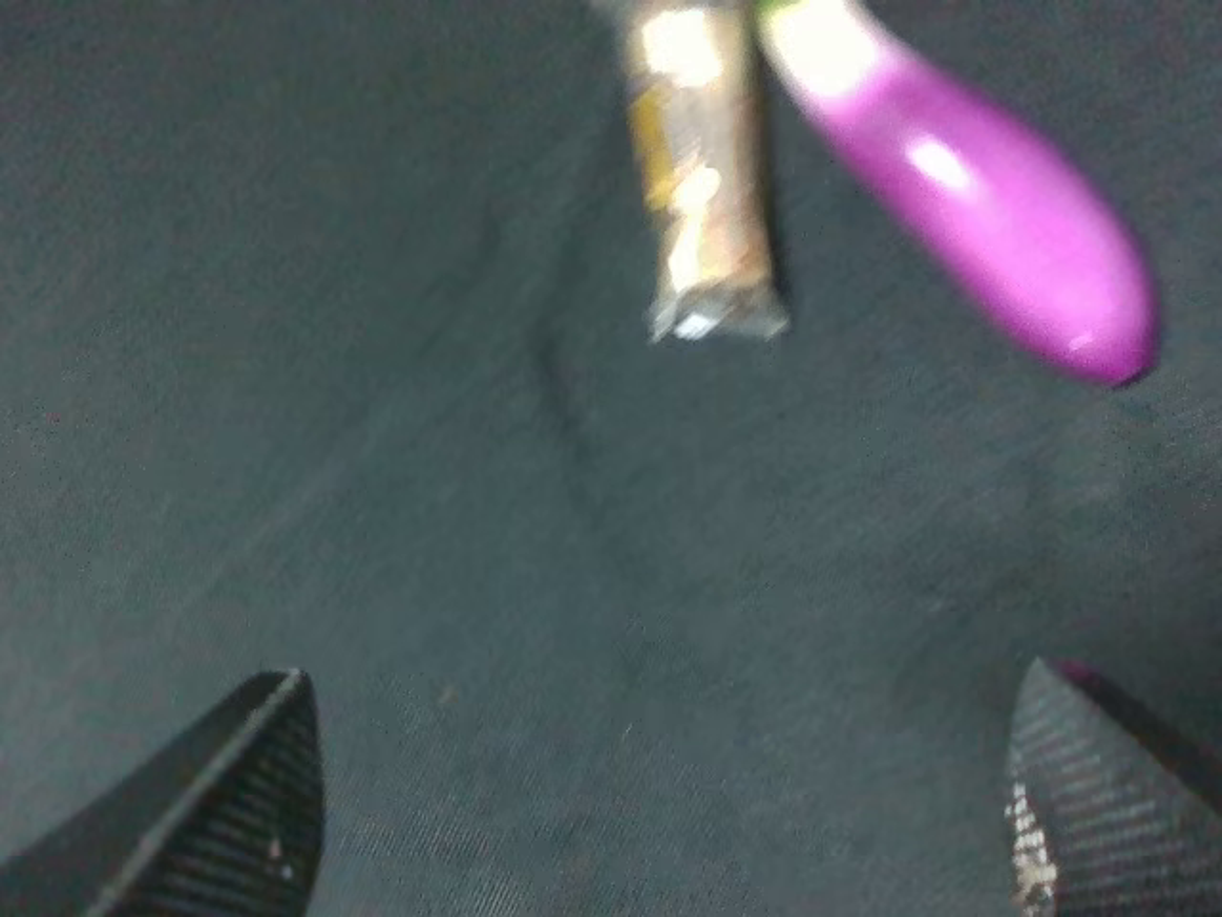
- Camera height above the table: 426 millimetres
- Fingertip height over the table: 302 millimetres
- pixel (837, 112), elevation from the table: 20 millimetres
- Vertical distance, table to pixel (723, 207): 22 millimetres
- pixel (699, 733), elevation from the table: 0 millimetres
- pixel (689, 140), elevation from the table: 23 millimetres
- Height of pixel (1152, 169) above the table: 0 millimetres
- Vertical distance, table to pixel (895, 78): 27 millimetres
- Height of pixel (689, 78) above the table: 23 millimetres
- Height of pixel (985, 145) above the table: 36 millimetres
